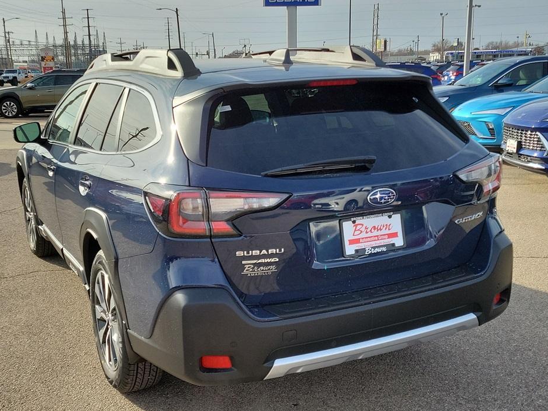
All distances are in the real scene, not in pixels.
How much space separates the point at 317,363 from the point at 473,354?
1454mm

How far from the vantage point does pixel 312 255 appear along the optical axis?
2.52m

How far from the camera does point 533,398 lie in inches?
120

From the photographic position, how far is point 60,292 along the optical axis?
461 centimetres

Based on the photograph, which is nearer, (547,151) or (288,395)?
(288,395)

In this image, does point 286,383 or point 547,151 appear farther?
point 547,151

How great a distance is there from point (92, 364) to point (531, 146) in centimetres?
618

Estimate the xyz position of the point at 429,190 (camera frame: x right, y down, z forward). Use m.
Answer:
(0.73, -0.07, 2.71)

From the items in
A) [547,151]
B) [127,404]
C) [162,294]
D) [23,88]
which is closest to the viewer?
[162,294]

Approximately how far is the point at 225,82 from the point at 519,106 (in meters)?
7.10

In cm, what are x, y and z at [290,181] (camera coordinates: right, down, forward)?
(7, -10, 248)

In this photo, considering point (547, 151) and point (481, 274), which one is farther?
point (547, 151)

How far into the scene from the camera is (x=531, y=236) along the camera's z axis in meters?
5.82

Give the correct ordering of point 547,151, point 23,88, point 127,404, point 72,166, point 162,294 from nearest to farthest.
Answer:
point 162,294
point 127,404
point 72,166
point 547,151
point 23,88

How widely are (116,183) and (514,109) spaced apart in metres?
7.23

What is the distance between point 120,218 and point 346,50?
1827 mm

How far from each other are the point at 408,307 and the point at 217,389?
4.07ft

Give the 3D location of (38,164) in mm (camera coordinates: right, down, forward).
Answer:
(-1860, -325, 4536)

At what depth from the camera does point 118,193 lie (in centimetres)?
285

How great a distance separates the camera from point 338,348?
8.36 feet

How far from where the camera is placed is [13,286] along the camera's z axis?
186 inches

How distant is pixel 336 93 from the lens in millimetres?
2841

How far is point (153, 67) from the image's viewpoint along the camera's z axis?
325 cm
